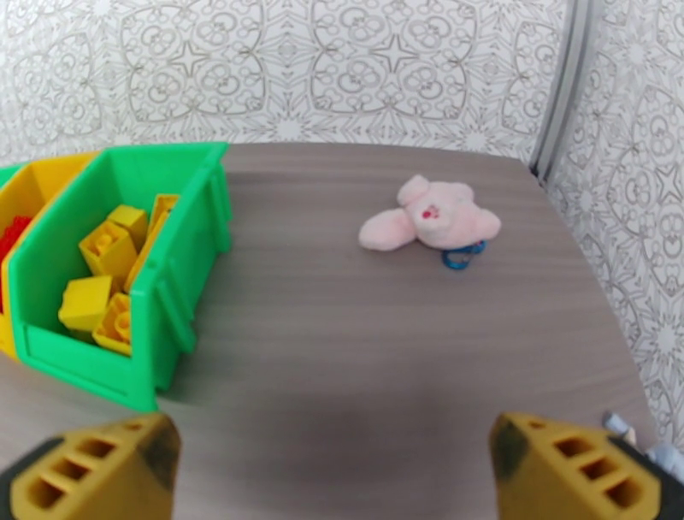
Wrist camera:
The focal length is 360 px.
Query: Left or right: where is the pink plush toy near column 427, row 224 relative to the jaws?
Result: right
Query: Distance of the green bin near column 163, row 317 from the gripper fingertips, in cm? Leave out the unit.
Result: 12.7
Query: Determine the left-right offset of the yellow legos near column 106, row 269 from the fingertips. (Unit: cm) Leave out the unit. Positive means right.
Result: -16.2
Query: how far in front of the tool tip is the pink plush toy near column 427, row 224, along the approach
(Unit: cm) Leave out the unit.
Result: 17.7
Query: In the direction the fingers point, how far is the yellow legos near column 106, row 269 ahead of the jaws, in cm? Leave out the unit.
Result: 12.4
